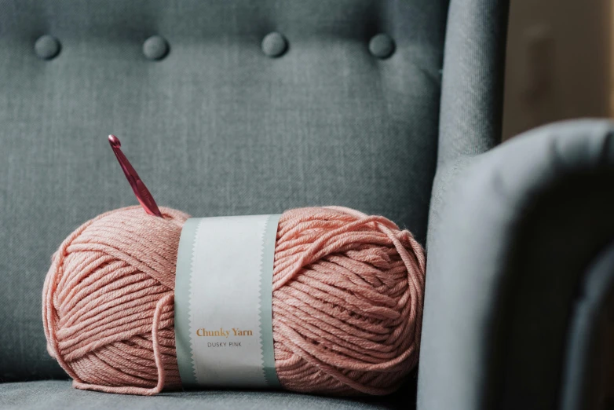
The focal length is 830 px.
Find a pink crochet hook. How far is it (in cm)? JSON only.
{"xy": [134, 179], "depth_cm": 44.1}
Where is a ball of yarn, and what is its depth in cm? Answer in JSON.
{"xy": [309, 301], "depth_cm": 39.5}
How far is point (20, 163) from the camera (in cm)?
53.3
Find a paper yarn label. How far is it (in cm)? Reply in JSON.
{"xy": [225, 302], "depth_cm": 40.3}
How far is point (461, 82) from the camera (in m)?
0.491
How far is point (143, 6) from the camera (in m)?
0.550
